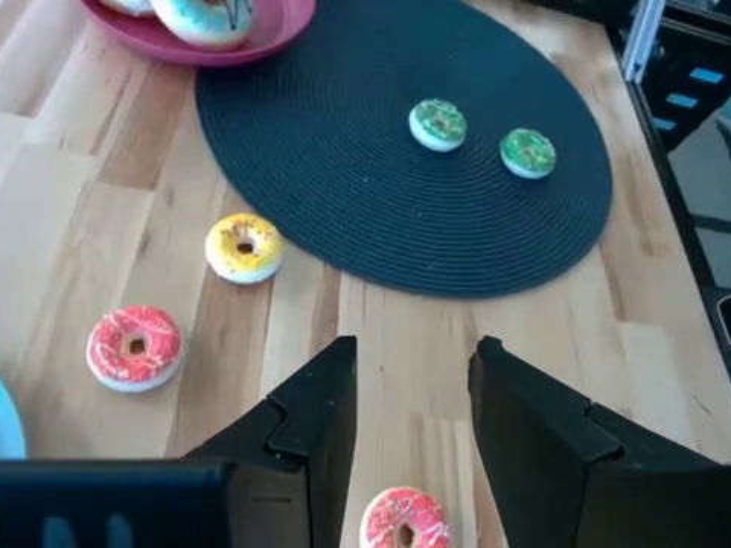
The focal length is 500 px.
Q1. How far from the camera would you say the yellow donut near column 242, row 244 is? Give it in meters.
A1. 0.324 m

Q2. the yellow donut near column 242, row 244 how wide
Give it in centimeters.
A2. 4.6 cm

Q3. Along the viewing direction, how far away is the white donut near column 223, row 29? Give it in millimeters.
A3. 381 mm

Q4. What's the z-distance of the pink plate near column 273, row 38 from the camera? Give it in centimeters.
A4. 43.5 cm

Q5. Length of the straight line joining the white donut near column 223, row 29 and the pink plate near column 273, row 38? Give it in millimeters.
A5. 63 mm

